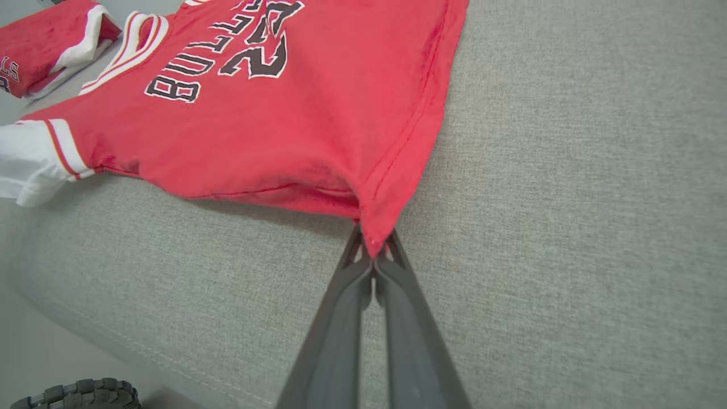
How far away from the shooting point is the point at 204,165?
187 mm

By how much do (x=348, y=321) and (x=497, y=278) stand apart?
85 mm

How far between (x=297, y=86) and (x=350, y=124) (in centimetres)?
7.5

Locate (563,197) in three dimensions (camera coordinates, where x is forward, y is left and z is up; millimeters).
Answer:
(131, -94, 3)

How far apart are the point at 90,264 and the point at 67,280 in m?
0.027

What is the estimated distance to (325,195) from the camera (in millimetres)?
150

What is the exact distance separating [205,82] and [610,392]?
12.81 inches

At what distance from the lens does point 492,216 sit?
135mm

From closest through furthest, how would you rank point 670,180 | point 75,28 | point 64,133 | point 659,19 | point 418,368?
point 418,368, point 670,180, point 659,19, point 64,133, point 75,28

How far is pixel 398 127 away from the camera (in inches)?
6.32

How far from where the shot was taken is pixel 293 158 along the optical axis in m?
0.149

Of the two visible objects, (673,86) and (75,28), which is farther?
(75,28)

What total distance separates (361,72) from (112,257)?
0.715ft

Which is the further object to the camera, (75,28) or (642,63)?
(75,28)

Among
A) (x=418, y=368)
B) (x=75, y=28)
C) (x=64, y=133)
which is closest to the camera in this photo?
(x=418, y=368)

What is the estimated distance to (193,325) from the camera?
0.160 meters

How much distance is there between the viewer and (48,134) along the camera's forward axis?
0.676 ft

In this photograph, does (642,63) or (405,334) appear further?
(642,63)

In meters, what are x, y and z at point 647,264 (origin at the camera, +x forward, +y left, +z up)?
(0.111, -0.116, -0.025)

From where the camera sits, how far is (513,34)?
0.193 metres

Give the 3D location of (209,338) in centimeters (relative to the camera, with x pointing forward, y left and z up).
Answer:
(15.4, 8.6, -7.5)

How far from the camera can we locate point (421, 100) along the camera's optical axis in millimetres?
172

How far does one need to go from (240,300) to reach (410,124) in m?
0.138
